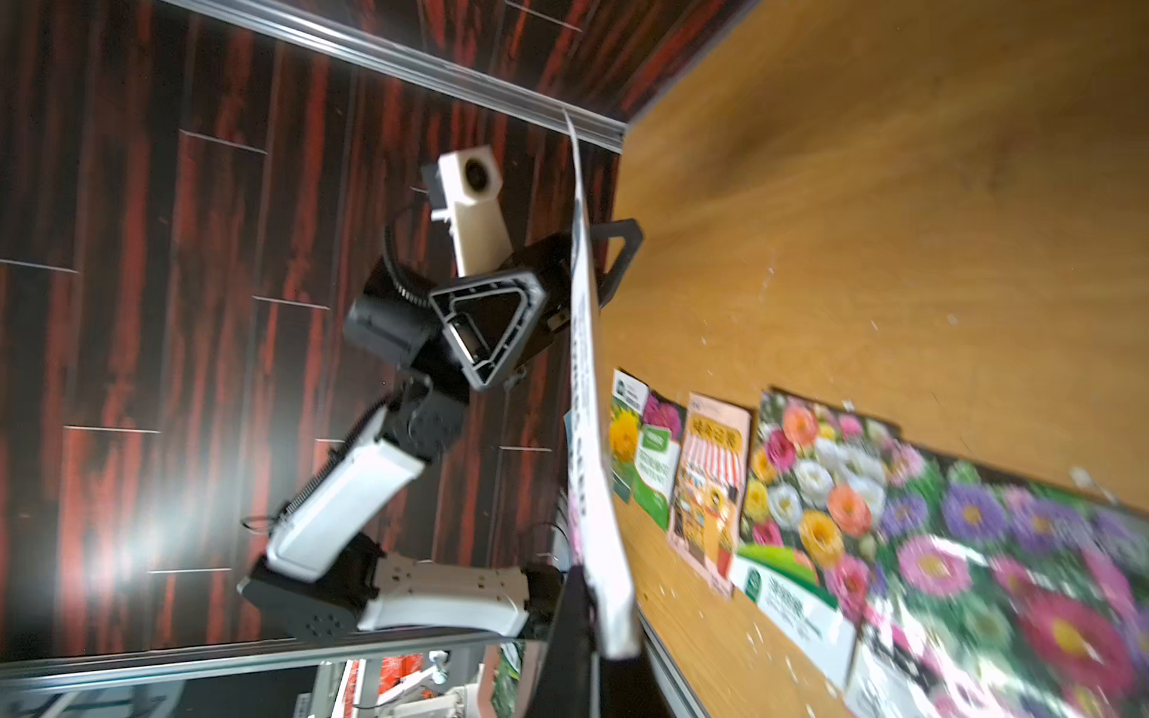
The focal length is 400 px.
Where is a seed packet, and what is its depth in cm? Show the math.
Location: (712, 465)
Opposite edges: (698, 572), (719, 401)
Span in the image = √((719 − 698)² + (572 − 401)²) = 172 px
True span ≈ 17.4 cm
Depth = focal length × true span / span in the image = 400 × 17.4 / 172 = 40.5 cm
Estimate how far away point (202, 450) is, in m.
0.696
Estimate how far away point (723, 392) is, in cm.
42.9
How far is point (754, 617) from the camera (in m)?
0.358
